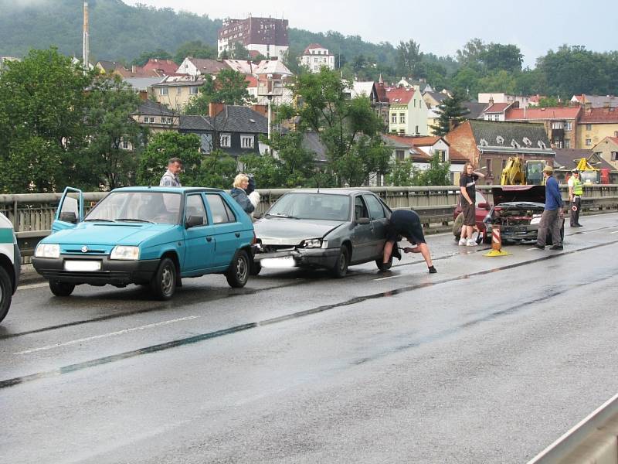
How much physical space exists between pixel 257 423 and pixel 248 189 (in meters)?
13.2

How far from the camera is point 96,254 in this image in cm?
1366

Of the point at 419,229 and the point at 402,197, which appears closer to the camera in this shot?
the point at 419,229

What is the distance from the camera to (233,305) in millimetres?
14000

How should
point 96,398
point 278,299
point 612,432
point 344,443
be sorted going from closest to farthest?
point 612,432 → point 344,443 → point 96,398 → point 278,299

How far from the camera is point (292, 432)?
6859 mm

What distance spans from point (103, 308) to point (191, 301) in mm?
1274

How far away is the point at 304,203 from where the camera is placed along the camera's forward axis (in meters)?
19.3

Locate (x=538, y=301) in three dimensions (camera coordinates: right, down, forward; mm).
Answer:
(3004, 904, 14734)

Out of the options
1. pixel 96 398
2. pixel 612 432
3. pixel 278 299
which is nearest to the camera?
pixel 612 432

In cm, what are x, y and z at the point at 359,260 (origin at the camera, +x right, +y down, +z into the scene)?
(83, 46, 1855)

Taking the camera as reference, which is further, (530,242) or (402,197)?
(402,197)

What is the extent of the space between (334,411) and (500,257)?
1570cm

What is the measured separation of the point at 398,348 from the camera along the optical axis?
10.4 metres

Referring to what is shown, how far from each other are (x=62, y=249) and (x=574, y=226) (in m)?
24.9

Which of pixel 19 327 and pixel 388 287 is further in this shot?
pixel 388 287

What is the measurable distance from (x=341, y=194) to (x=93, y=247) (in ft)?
21.2

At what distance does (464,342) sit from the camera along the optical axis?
10883mm

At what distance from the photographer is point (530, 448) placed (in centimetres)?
647

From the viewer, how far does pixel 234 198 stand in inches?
755

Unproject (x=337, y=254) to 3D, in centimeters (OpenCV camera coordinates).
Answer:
(44, 35, 1772)

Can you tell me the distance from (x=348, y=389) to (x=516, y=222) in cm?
1900

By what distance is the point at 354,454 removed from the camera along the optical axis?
6309 millimetres
